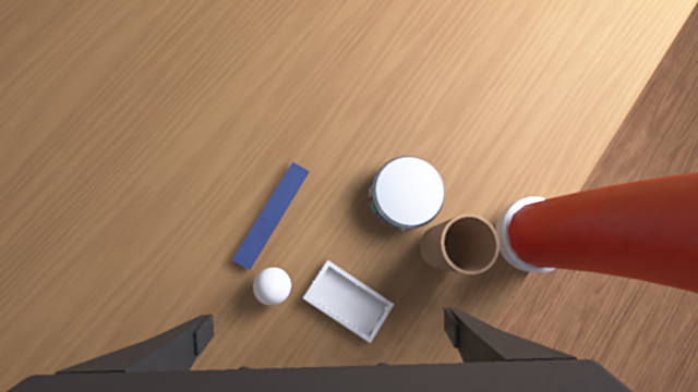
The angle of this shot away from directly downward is 11°.
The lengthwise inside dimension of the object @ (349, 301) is 3.2 in.
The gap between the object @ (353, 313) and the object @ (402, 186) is 2.8 in.
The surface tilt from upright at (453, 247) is 90°.
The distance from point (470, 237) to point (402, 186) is 3.8 in.
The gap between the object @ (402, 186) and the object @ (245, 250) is 2.9 in.
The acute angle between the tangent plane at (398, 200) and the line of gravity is 90°.
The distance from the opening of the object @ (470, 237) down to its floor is 3.4 in.
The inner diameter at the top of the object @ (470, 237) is 2.1 in.
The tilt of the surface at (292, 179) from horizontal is 0°.
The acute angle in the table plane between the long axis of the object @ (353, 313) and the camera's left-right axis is 33°.
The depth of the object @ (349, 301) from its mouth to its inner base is 0.3 in.
